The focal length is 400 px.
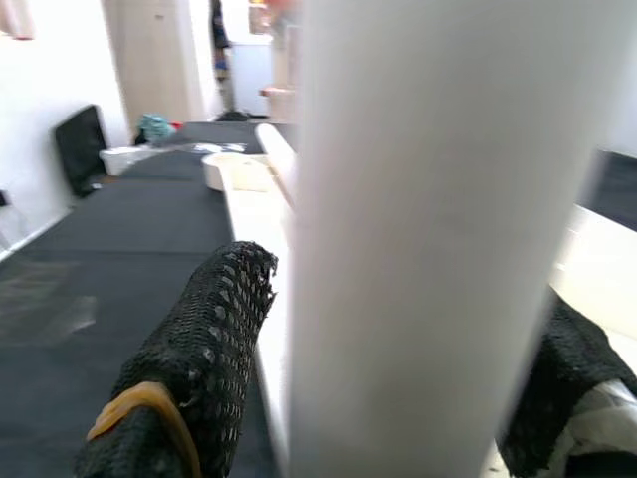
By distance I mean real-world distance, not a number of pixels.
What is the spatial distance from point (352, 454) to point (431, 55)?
0.06 m

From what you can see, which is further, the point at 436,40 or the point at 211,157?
the point at 211,157

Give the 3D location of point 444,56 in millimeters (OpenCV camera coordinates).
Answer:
(15, -21, 47)

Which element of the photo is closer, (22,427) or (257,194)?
(22,427)

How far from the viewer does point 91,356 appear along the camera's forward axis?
0.25 meters

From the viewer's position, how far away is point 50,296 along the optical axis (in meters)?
0.30

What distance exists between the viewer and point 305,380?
2.45 inches

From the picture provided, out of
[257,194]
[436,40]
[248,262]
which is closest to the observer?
[436,40]

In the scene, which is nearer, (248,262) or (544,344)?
(544,344)

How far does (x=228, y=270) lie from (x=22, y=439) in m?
0.20

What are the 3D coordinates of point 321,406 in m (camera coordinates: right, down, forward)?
(0.000, 0.027, 0.063)

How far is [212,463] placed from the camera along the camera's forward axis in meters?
0.06

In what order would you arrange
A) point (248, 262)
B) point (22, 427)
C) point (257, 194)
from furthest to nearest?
point (257, 194) > point (22, 427) > point (248, 262)

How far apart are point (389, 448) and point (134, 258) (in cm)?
33.9

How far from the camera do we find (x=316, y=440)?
0.215 feet

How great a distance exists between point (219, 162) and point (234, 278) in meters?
0.41

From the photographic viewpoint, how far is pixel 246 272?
85 mm

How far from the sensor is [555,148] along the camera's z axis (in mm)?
52

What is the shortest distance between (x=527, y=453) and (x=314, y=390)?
0.04 meters

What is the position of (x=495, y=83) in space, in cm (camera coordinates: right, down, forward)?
(2.1, -1.8, 4.8)

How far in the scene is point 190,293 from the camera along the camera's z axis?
7.2 cm

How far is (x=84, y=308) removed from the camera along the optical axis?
0.29 meters

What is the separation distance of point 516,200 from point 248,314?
0.05 meters
